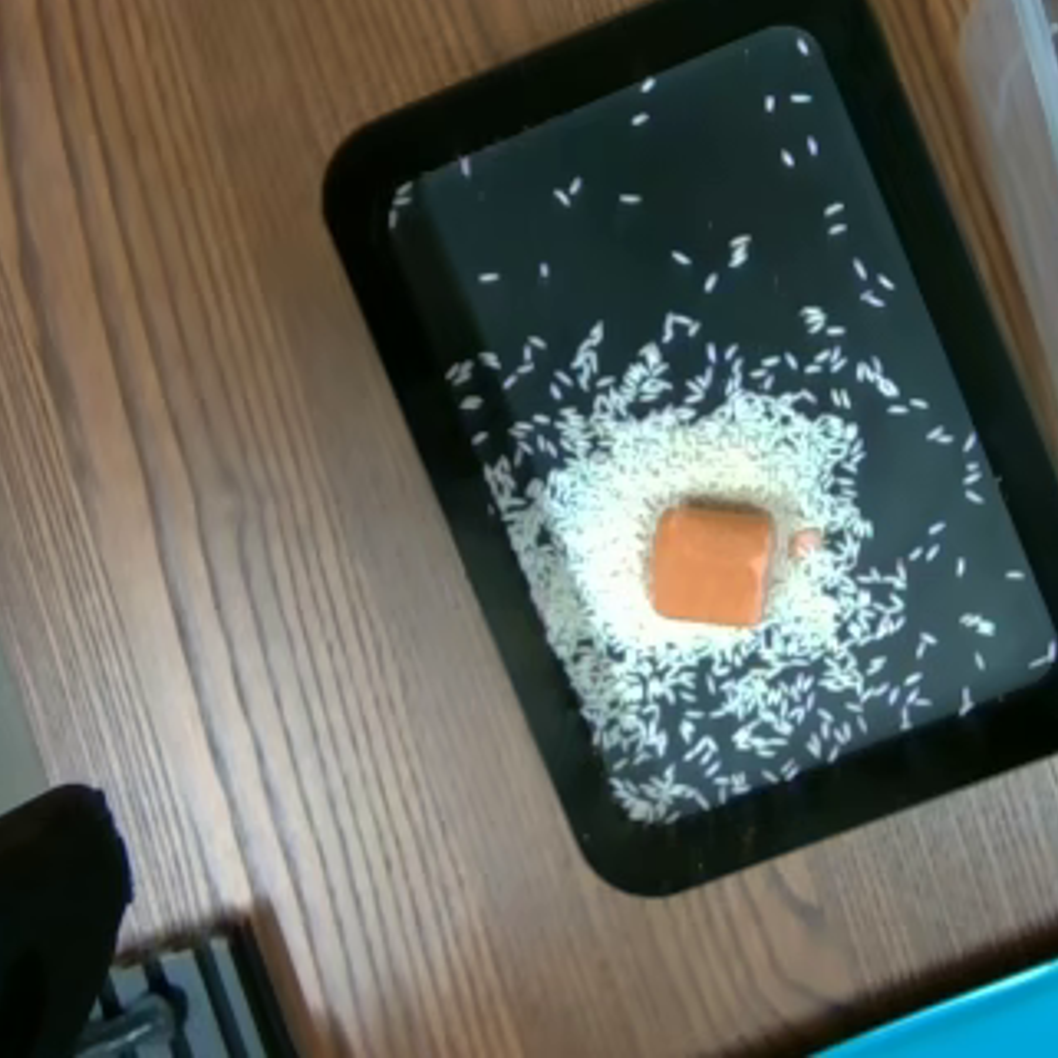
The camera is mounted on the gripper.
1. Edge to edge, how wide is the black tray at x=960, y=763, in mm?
202 millimeters
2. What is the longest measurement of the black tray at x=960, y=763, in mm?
292 millimeters
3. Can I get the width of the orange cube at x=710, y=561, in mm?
39 millimeters
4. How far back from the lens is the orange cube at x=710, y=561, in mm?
356 millimeters
